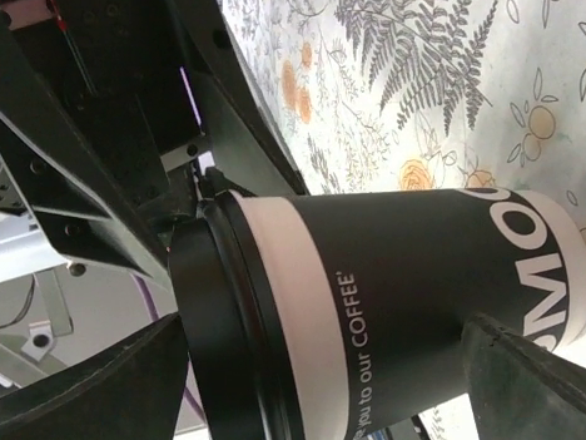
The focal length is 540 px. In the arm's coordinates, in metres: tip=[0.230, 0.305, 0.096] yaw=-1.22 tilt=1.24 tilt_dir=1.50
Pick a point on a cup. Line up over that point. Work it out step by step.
Cup: pixel (331, 283)
Going straight down, the gripper lands at: (578, 264)
Gap right in the picture ≈ 0.005 m, after correcting for the viewing angle (in raw pixels, the point is left of the landing spot)
Gap up in the picture ≈ 0.014 m, after correcting for the viewing angle (in raw pixels, the point is below the landing spot)
Picture right, in the arm's axes = (cos(yaw), sin(yaw)) = (cos(-1.22), sin(-1.22)) = (0.344, -0.939)
Picture up, in the arm's axes = (-sin(yaw), cos(yaw)) = (0.939, 0.344)
Move = gap right * picture right + gap up * picture up = 0.005 * (0.344, -0.939) + 0.014 * (0.939, 0.344) = (0.015, 0.000) m
Target = tip + move = (0.230, 0.305) + (0.015, 0.000) = (0.245, 0.305) m
Distance to move = sqrt(0.015^2 + 0.000^2) = 0.015 m
Lined up already (within 0.02 m)? 0.015 < 0.02, so yes
